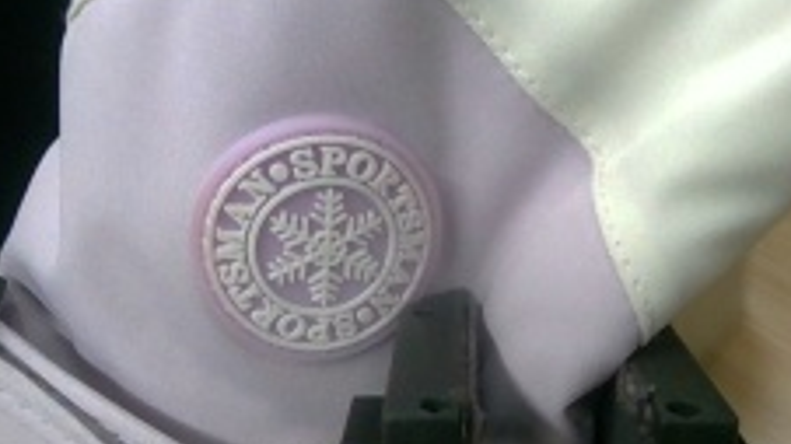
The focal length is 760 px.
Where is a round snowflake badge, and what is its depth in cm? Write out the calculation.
Position in the image: (313, 239)
Edges: (208, 210), (429, 265)
Span in the image = √((429 - 208)² + (265 - 210)²) = 228 px
Real span ≈ 2.7 cm
Depth = focal length · real span / span in the image = 760 · 2.7 / 228 = 9.0 cm
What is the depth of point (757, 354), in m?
0.298
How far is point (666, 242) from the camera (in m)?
0.084
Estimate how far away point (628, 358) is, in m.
0.091
